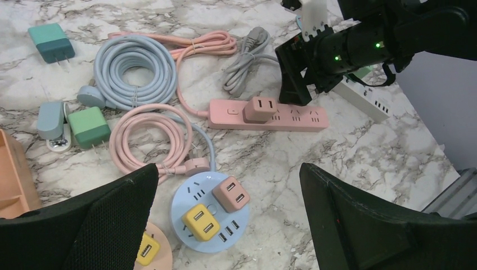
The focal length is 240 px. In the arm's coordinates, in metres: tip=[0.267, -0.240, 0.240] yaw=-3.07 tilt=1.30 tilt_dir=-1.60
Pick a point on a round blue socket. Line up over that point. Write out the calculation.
Round blue socket: pixel (194, 194)
Going straight down, the gripper lands at: (183, 208)
Offset right in the image ≈ 0.013 m
Offset up in the image ≈ 0.020 m
Image right, in the arm's axes = (cos(yaw), sin(yaw)) = (cos(-3.07), sin(-3.07)) = (-0.997, -0.072)
Image up, in the arm's axes = (-sin(yaw), cos(yaw)) = (0.072, -0.997)
Move = offset right * image right + offset up * image up = 0.013 * (-0.997, -0.072) + 0.020 * (0.072, -0.997) = (-0.012, -0.021) m
New position = tip + move = (0.267, -0.240) + (-0.012, -0.021) = (0.255, -0.261) m
Distance to move = sqrt((-0.012)^2 + (-0.021)^2) = 0.024 m
Lined up before moving (within 0.02 m)? 0.024 >= 0.02, so no
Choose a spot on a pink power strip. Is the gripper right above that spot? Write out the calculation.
Pink power strip: pixel (293, 118)
Going straight down, the gripper lands at: (183, 208)
Offset right in the image ≈ 0.181 m
Offset up in the image ≈ 0.164 m
Image right, in the arm's axes = (cos(yaw), sin(yaw)) = (cos(-3.07), sin(-3.07)) = (-0.997, -0.072)
Image up, in the arm's axes = (-sin(yaw), cos(yaw)) = (0.072, -0.997)
Move = offset right * image right + offset up * image up = 0.181 * (-0.997, -0.072) + 0.164 * (0.072, -0.997) = (-0.169, -0.177) m
New position = tip + move = (0.267, -0.240) + (-0.169, -0.177) = (0.098, -0.417) m
Distance to move = sqrt((-0.169)^2 + (-0.177)^2) = 0.245 m
Lined up (within 0.02 m)? 0.245 >= 0.02, so no
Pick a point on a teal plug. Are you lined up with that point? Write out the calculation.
Teal plug: pixel (48, 36)
Going straight down, the gripper lands at: (183, 208)
Offset right in the image ≈ -0.210 m
Offset up in the image ≈ 0.228 m
Image right, in the arm's axes = (cos(yaw), sin(yaw)) = (cos(-3.07), sin(-3.07)) = (-0.997, -0.072)
Image up, in the arm's axes = (-sin(yaw), cos(yaw)) = (0.072, -0.997)
Move = offset right * image right + offset up * image up = -0.210 * (-0.997, -0.072) + 0.228 * (0.072, -0.997) = (0.226, -0.212) m
New position = tip + move = (0.267, -0.240) + (0.226, -0.212) = (0.493, -0.452) m
Distance to move = sqrt(0.226^2 + (-0.212)^2) = 0.310 m
Lined up (within 0.02 m)? 0.310 >= 0.02, so no
